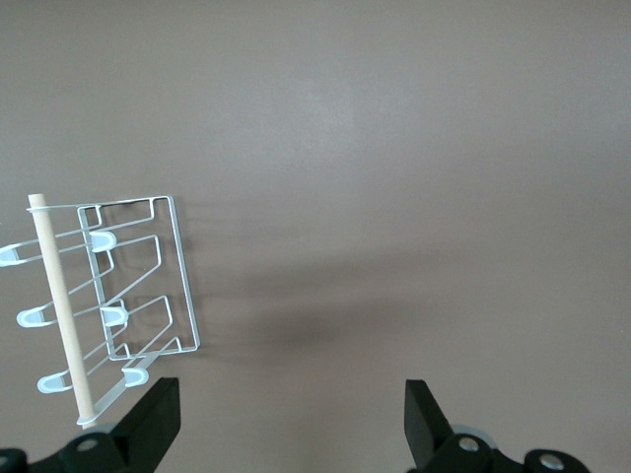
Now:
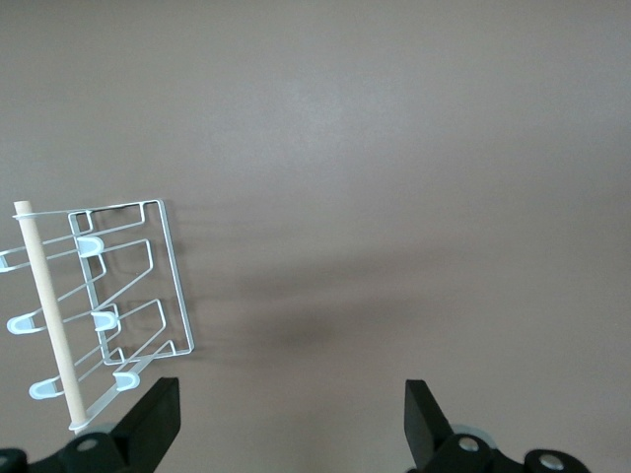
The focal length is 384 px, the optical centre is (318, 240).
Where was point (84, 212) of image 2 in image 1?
[93, 206]
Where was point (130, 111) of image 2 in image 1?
[142, 107]
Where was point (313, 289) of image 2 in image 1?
[320, 289]
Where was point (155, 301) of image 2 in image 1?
[162, 297]
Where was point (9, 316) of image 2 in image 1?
[19, 309]
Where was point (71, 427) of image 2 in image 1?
[79, 421]
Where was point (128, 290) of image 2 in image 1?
[137, 285]
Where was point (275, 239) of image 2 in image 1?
[284, 238]
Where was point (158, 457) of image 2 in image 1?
on the gripper
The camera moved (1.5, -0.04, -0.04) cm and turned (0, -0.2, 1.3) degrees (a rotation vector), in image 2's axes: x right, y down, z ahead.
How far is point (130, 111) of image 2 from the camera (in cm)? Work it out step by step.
In image 1: (142, 107)
Lens distortion: small
Without the rotation = (142, 107) rotated by (0, 0.2, -1.3) degrees = (141, 111)
Parallax in x = 141 − 130 = 11 px
Pixels from centre = 141 − 318 = -177 px
Depth = (focal length × move right − pixels from centre × move ahead) ÷ parallax = (384 × 1.5 − (-177) × (-0.04)) ÷ 11 = (576 − 7.08) ÷ 11 = 568.92 ÷ 11 = 51.7 cm
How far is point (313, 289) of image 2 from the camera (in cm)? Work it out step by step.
In image 1: (320, 289)
Lens distortion: small
Without the rotation = (320, 289) rotated by (0, 0.2, -1.3) degrees = (322, 289)
Parallax in x = 322 − 313 = 9 px, too small to triangulate
Depth ≈ 55.0 cm
